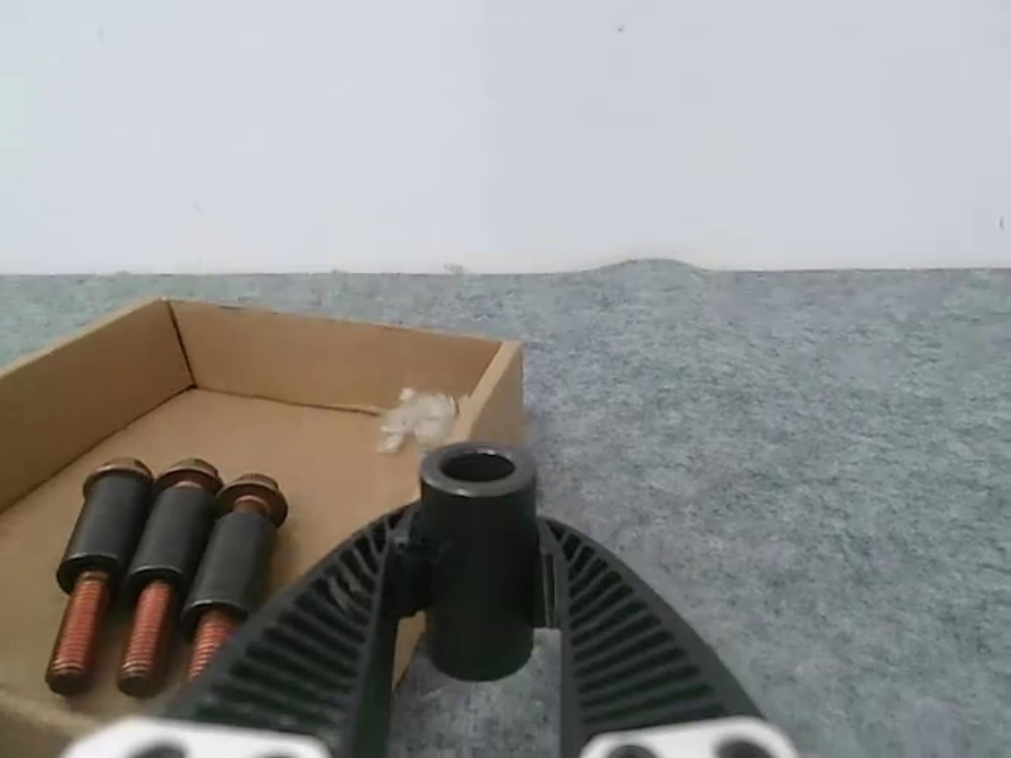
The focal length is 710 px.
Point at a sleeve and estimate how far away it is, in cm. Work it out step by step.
Location: (477, 577)
Endpoints: (473, 444), (482, 680)
Span in the image = sqrt((482 - 473)^2 + (680 - 444)^2) = 236 px
Actual span: about 3.8 cm
Distance from the camera = focal length * actual span / span in the image = 710 * 3.8 / 236 = 11.4 cm
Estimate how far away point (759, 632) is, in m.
0.188
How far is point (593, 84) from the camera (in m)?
0.378
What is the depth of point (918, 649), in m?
0.182
